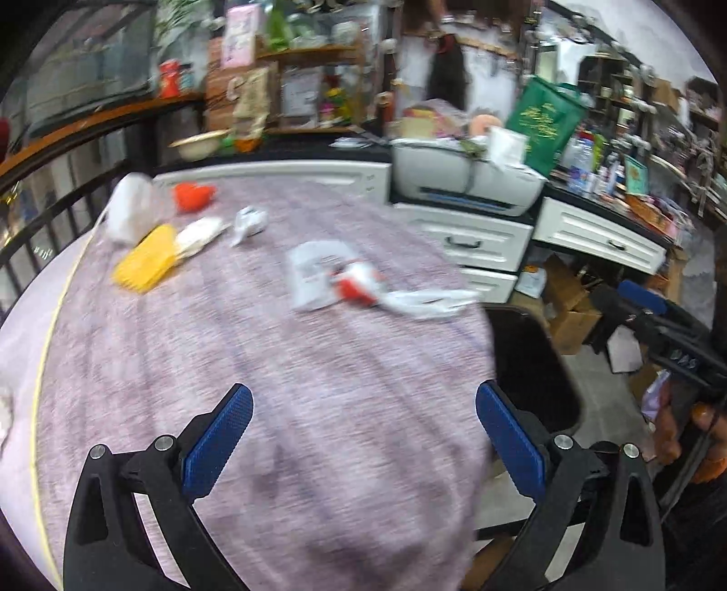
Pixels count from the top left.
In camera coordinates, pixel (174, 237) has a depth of 278 mm.
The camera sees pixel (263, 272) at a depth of 276 mm.
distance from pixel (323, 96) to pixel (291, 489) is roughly 1015 mm
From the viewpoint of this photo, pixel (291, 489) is 125 mm away.
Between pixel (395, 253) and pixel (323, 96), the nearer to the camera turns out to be pixel (395, 253).
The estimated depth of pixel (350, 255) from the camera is 264 mm.
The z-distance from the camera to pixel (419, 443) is 152 mm.
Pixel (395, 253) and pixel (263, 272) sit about 150 mm from each other.
